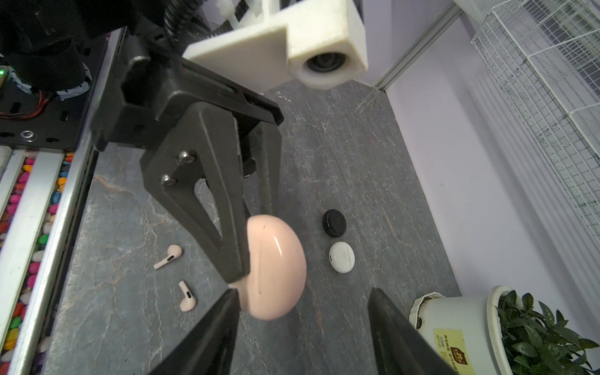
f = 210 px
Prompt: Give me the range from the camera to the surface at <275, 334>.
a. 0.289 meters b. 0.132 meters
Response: a. 0.289 meters

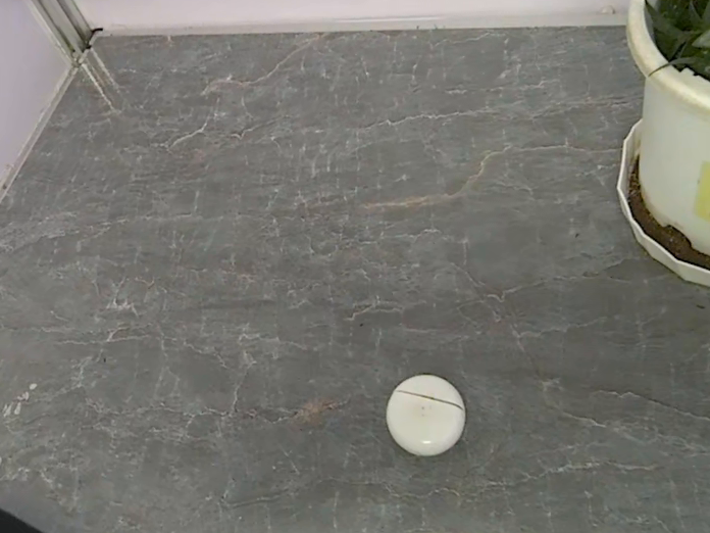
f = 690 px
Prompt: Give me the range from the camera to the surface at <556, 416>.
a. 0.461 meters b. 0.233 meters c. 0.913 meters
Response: a. 0.461 meters

